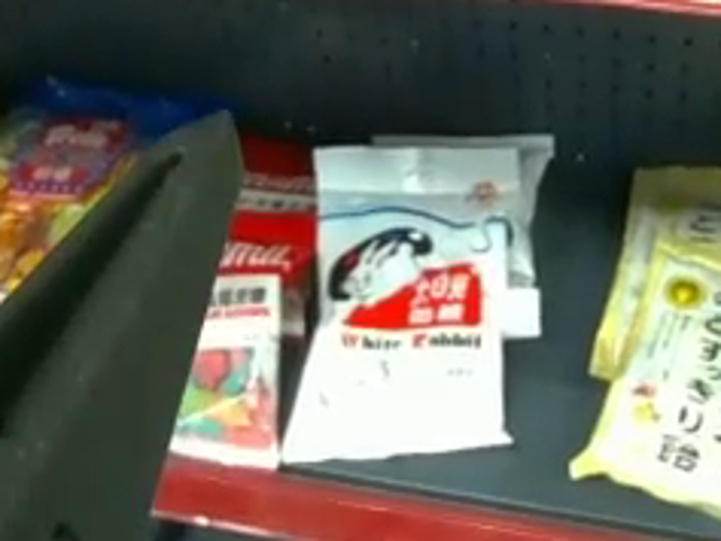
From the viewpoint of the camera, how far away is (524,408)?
2.064 feet

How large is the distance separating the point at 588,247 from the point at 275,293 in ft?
0.722

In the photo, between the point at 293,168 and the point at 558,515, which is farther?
the point at 293,168

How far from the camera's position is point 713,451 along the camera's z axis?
567 mm

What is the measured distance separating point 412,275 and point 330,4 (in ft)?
0.696

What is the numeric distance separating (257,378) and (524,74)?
0.282m

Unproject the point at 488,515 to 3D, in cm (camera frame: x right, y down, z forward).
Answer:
(7.8, 14.3, 59.7)

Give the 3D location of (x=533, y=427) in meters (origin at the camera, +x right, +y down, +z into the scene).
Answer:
(0.110, 0.097, 0.620)

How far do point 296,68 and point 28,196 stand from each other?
0.210 m

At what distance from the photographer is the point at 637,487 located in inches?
22.56

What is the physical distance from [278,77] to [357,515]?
0.344 m

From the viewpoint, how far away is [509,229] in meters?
0.679

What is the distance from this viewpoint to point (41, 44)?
849mm

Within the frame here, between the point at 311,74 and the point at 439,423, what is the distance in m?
0.302

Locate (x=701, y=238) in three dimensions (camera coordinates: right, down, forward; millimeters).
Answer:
(234, -20, 660)

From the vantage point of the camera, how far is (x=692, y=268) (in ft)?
2.093

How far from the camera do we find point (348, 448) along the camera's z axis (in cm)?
62.8

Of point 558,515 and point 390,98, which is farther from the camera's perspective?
point 390,98

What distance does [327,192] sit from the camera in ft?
2.315

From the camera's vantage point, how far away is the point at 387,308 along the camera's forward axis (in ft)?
2.133
